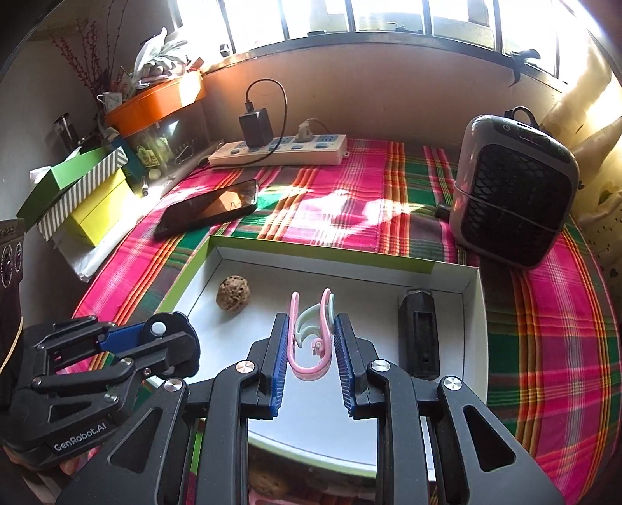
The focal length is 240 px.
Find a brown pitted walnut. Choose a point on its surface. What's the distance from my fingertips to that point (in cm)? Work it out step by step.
Where the fingertips would meet: at (311, 326), depth ≈ 12.9 cm
Brown pitted walnut: at (233, 298), depth ≈ 18.2 cm
Ahead = object depth − fingertip depth = 18.2 − 12.9 = 5.3 cm
Right of the fingertips ≈ -6.1 cm
Down from the fingertips ≈ -0.7 cm
Straight-line distance = √(ahead² + right² + down²) = √(5.3² + (-6.1)² + (-0.7)²) = 8.1 cm
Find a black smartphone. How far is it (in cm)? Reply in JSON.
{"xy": [208, 213], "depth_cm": 29.1}
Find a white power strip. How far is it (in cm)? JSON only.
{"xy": [280, 154], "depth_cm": 35.7}
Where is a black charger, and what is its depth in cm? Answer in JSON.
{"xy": [255, 126], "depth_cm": 35.3}
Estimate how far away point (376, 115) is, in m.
0.389
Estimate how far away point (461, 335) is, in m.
0.151
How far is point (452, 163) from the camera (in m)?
0.322
